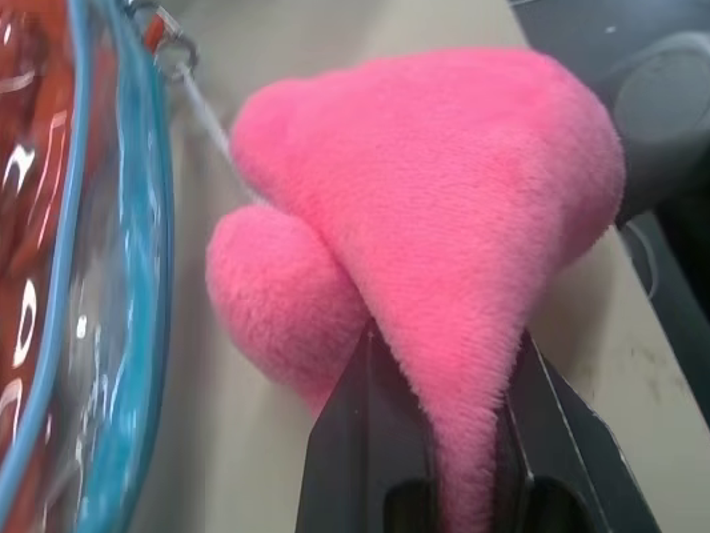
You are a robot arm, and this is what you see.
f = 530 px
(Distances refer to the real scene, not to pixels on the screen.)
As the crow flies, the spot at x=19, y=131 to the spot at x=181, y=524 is 104 mm.
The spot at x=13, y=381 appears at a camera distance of 112 mm.
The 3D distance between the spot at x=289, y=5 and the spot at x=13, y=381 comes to 158 mm.
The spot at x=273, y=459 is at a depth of 125 mm.
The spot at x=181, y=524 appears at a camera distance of 119 mm.
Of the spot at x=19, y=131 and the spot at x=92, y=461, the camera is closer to the spot at x=92, y=461.
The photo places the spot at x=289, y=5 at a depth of 200 mm.
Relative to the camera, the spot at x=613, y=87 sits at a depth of 295 mm.
